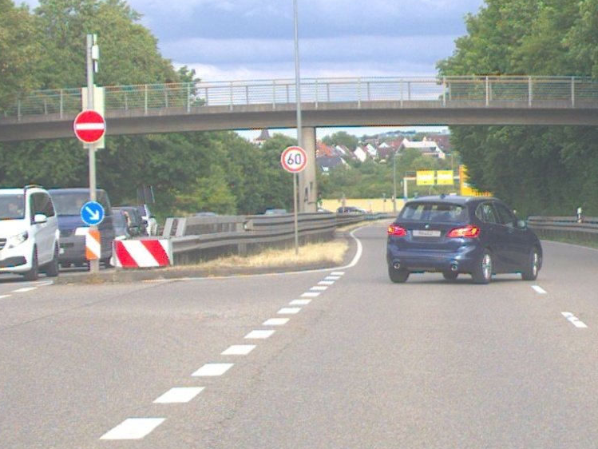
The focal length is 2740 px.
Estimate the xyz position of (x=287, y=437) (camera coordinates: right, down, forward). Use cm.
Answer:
(-8, 133, 1725)

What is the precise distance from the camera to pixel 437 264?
4742 cm

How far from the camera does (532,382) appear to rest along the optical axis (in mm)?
21955

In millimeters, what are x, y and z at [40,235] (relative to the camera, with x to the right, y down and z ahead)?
(-5132, 218, 54839)

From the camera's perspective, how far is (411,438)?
17025 millimetres

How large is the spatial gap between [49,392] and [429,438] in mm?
5057

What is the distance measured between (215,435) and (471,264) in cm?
3010

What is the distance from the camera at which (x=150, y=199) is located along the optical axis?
49.7 meters

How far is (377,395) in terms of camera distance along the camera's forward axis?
68.0 feet

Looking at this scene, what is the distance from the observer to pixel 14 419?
1868cm

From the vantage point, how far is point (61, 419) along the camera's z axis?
18814 mm

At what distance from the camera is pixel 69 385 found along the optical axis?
72.5 feet

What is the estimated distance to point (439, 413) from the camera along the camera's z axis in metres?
19.0

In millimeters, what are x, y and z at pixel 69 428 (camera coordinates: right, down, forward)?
(-1506, 1330, 18051)
